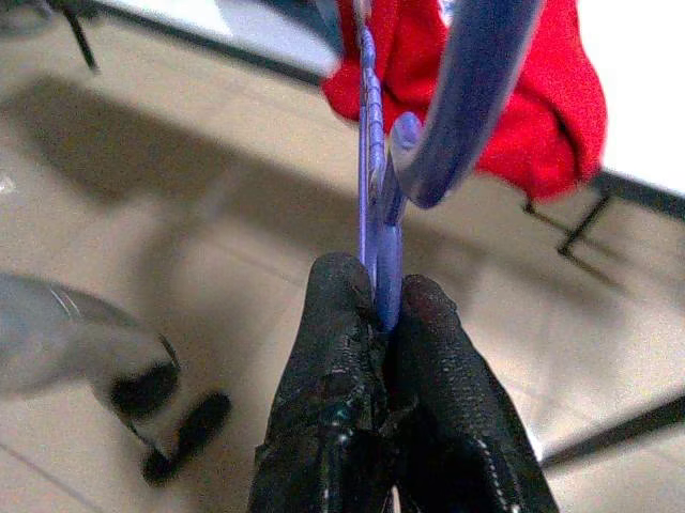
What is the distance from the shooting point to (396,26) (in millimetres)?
240

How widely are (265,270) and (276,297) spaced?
71 mm

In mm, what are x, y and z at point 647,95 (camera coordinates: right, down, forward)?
(197, -103, 275)

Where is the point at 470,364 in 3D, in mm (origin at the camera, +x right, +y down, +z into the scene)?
(19, 16, 64)

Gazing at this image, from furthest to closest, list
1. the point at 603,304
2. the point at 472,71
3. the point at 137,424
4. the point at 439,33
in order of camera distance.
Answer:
1. the point at 603,304
2. the point at 137,424
3. the point at 439,33
4. the point at 472,71

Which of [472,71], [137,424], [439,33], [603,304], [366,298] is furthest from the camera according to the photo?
[603,304]

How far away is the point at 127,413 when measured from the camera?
0.544 m

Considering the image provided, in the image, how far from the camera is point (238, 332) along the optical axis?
2.917 ft

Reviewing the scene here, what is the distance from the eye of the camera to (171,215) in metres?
1.048

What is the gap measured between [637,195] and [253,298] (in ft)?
2.582

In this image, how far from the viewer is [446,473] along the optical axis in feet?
0.177

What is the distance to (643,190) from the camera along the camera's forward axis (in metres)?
0.237

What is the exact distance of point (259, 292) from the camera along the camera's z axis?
937 mm

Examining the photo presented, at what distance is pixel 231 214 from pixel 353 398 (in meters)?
1.038

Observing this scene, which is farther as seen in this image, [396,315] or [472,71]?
[396,315]

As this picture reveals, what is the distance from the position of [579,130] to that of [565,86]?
0.109 ft

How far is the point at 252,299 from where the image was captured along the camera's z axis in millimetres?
928

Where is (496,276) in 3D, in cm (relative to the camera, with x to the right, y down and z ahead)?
(35.5, 4.8, 98.5)

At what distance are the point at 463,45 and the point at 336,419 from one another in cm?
4.5

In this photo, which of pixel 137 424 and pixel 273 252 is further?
pixel 273 252

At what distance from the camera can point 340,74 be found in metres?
0.258

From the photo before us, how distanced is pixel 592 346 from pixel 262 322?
2.263ft

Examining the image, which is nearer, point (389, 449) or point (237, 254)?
point (389, 449)
